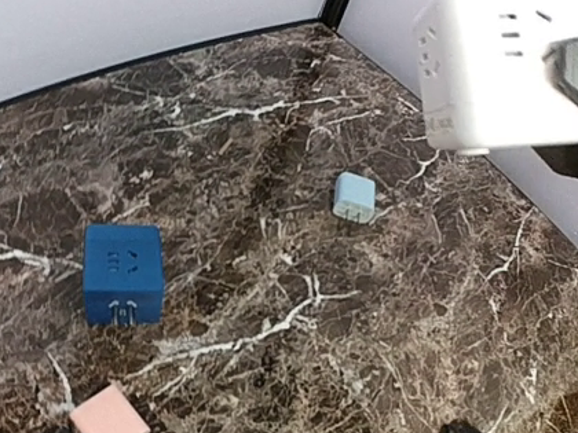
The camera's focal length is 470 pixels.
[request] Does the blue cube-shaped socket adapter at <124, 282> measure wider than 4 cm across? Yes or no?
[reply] Yes.
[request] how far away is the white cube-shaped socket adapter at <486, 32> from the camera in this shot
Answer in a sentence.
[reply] From the lens, the white cube-shaped socket adapter at <486, 32> is about 13.3 cm away.
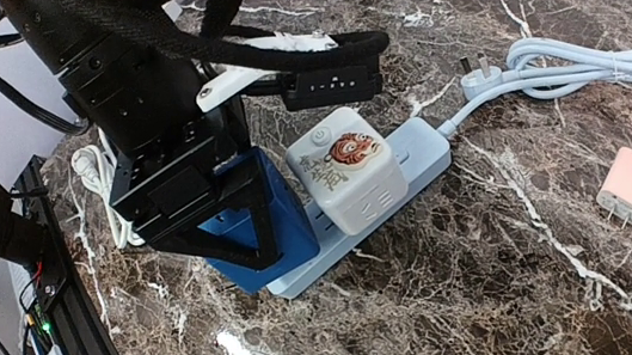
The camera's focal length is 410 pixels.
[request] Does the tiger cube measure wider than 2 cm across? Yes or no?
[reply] Yes.
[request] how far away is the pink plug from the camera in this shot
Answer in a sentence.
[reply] From the lens, the pink plug is about 24.0 cm away.
